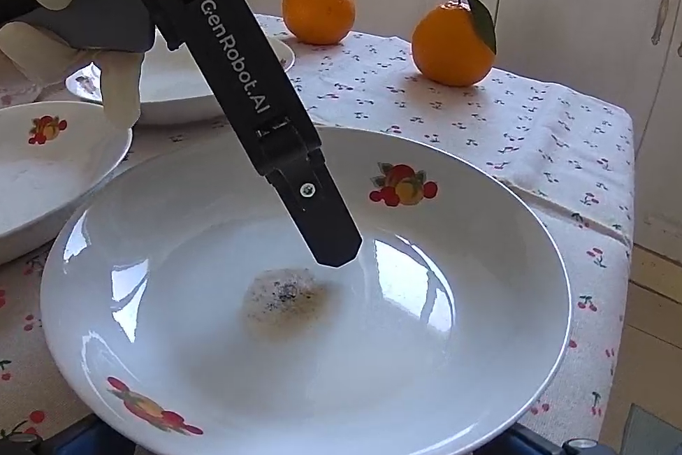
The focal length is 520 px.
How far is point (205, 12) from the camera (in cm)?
12.2
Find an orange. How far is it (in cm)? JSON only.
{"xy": [450, 54], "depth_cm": 42.8}
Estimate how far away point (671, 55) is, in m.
0.79
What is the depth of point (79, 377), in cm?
11.1
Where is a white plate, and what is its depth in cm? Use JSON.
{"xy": [186, 297], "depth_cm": 17.0}
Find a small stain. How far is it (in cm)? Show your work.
Position in the image: (283, 300)
Opposite edges: (243, 303), (328, 303)
Size in the image = 328 - 243 = 85 px
Actual size ≈ 2.8 cm
Depth = focal length * actual size / size in the image = 520 * 2.8 / 85 = 17.1 cm
